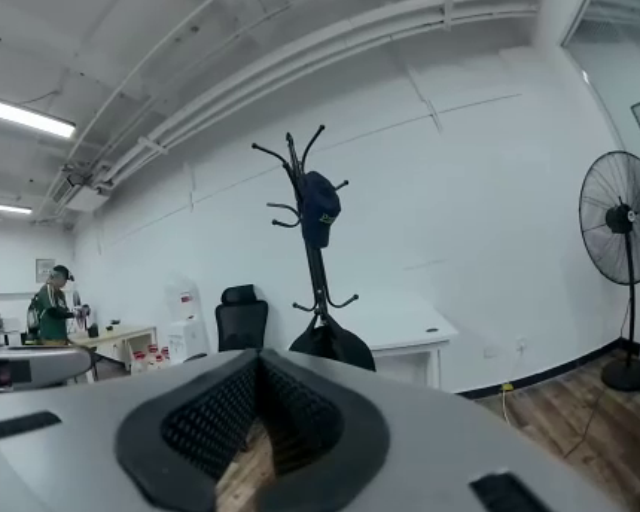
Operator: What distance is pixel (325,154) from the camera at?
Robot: The estimated depth of pixel (325,154) from the camera is 181.0 centimetres.
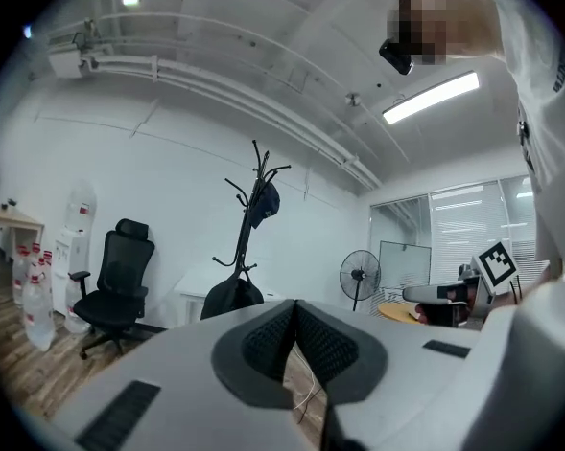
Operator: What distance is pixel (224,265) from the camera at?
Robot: The estimated depth of pixel (224,265) from the camera is 71.4 centimetres.
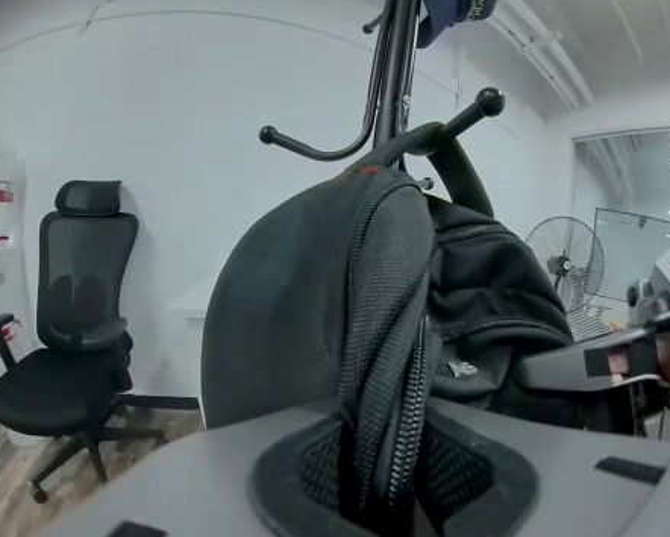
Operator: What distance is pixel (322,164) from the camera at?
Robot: The estimated depth of pixel (322,164) from the camera is 113.8 centimetres.
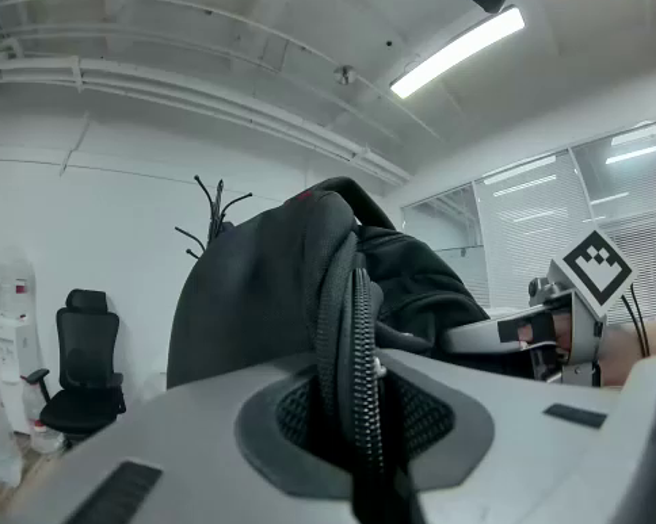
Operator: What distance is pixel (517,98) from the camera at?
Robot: The estimated depth of pixel (517,98) from the camera is 130.7 centimetres.
